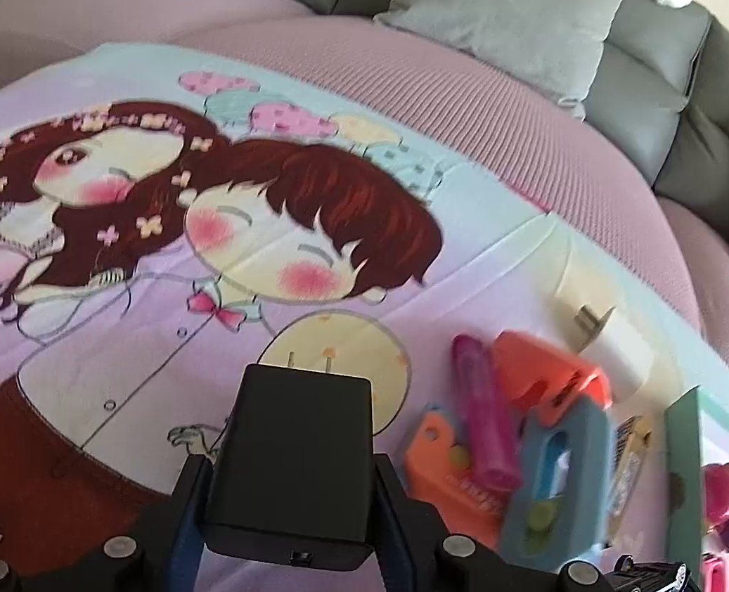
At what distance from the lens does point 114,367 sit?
0.143 meters

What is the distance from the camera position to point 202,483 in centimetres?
9.3

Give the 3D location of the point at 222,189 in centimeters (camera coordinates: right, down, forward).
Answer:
(-7.4, -5.9, 22.1)

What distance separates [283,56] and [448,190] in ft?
0.942

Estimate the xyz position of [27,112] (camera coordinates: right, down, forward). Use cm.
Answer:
(-23.8, -15.1, 22.9)

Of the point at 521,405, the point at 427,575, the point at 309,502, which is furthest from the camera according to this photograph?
the point at 521,405

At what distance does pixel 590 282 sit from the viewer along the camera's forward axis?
29.1 centimetres

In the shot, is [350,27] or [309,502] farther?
[350,27]

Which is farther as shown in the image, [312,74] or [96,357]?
[312,74]

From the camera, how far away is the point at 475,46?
651 millimetres

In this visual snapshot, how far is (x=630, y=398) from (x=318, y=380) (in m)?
0.217

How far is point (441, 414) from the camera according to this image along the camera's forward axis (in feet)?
0.517

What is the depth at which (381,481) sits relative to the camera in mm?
102

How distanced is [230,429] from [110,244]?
0.424ft

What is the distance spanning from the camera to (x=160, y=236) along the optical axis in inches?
7.46

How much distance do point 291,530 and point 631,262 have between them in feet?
1.396

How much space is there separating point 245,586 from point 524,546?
0.090 m

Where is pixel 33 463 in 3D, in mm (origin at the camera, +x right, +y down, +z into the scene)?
(-111, 55, 107)

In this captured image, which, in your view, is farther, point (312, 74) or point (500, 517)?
point (312, 74)

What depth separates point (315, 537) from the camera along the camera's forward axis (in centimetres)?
8.5

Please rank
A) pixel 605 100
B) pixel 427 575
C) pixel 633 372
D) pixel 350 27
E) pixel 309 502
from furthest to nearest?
1. pixel 605 100
2. pixel 350 27
3. pixel 633 372
4. pixel 309 502
5. pixel 427 575

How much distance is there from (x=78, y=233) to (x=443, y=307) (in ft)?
0.607

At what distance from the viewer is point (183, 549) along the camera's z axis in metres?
0.069
